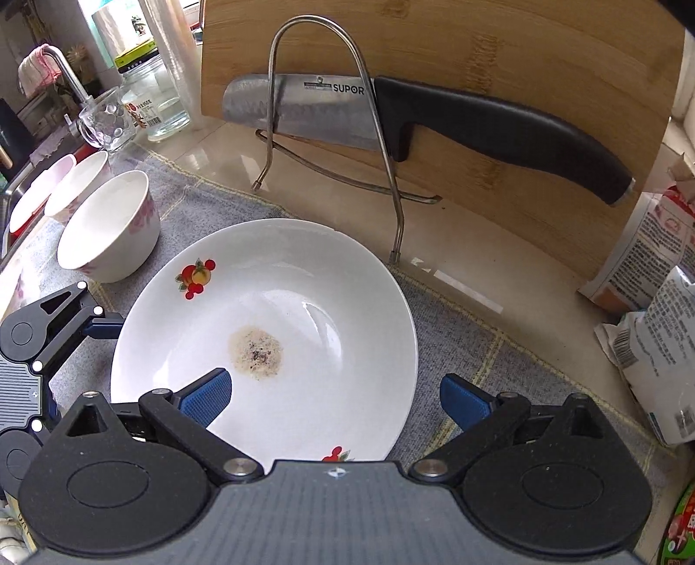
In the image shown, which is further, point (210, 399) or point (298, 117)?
point (298, 117)

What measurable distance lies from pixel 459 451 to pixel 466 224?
0.20 metres

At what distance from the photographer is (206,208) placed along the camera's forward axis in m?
0.27

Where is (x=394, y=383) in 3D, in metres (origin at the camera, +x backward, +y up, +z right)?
(-0.144, -0.040, 0.026)

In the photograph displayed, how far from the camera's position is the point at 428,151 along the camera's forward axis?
0.516ft

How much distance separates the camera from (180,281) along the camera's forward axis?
0.20 metres

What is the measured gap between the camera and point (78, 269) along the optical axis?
0.631 ft

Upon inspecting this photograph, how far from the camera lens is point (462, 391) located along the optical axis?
0.11 meters

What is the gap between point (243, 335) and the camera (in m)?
0.20

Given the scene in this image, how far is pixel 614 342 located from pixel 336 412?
182mm

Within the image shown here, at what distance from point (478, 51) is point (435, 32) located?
25mm

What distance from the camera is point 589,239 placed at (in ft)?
0.40

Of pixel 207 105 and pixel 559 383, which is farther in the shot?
pixel 207 105

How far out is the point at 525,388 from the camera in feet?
0.53

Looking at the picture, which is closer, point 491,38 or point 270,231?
point 491,38

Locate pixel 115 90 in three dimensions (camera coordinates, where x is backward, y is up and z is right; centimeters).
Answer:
(-34.1, 32.5, -34.8)

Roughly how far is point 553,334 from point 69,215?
1.527 ft

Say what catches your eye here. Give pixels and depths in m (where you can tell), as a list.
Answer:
- black-handled knife (499, 126): 0.114 m
- glass mug (106, 124)
- wire rack (373, 113)
- bamboo cutting board (478, 39): 0.109 m
